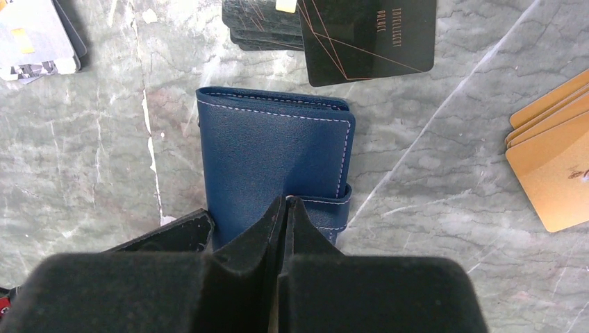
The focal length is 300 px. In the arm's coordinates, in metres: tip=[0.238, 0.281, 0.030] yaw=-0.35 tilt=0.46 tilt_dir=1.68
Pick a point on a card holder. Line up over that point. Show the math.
Card holder: pixel (276, 135)
Spot straight below the gripper: (293, 192)
Error right in the picture ≈ -0.007 m
Error up in the picture ≈ 0.031 m
Picture right, in the arm's axes = (cos(yaw), sin(yaw)) = (cos(-0.35), sin(-0.35)) = (0.939, -0.343)
Picture up, in the arm's axes = (-sin(yaw), cos(yaw)) = (0.343, 0.939)
Move = error right × picture right + error up × picture up = -0.007 × (0.939, -0.343) + 0.031 × (0.343, 0.939) = (0.004, 0.032) m
New position = tip + move = (0.238, 0.281) + (0.004, 0.032) = (0.242, 0.313) m
Distance to move = √(0.004² + 0.032²) = 0.032 m
Already lined up (within 0.02 m)? 0.032 ≥ 0.02, so no
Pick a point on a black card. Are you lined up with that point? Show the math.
Black card: pixel (369, 37)
Spot straight below the gripper: (293, 192)
Error right in the picture ≈ 0.031 m
Error up in the picture ≈ 0.074 m
Picture right, in the arm's axes = (cos(yaw), sin(yaw)) = (cos(-0.35), sin(-0.35)) = (0.939, -0.343)
Picture up, in the arm's axes = (-sin(yaw), cos(yaw)) = (0.343, 0.939)
Move = error right × picture right + error up × picture up = 0.031 × (0.939, -0.343) + 0.074 × (0.343, 0.939) = (0.054, 0.059) m
New position = tip + move = (0.238, 0.281) + (0.054, 0.059) = (0.292, 0.340) m
Distance to move = √(0.054² + 0.059²) = 0.080 m
Lined up (within 0.02 m)? 0.080 ≥ 0.02, so no
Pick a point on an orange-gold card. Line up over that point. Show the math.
Orange-gold card: pixel (549, 159)
Spot straight below the gripper: (293, 192)
Error right in the picture ≈ 0.115 m
Error up in the picture ≈ 0.026 m
Picture right, in the arm's axes = (cos(yaw), sin(yaw)) = (cos(-0.35), sin(-0.35)) = (0.939, -0.343)
Picture up, in the arm's axes = (-sin(yaw), cos(yaw)) = (0.343, 0.939)
Move = error right × picture right + error up × picture up = 0.115 × (0.939, -0.343) + 0.026 × (0.343, 0.939) = (0.117, -0.015) m
New position = tip + move = (0.238, 0.281) + (0.117, -0.015) = (0.355, 0.266) m
Distance to move = √(0.117² + (-0.015)²) = 0.118 m
Already lined up (within 0.02 m)? 0.118 ≥ 0.02, so no
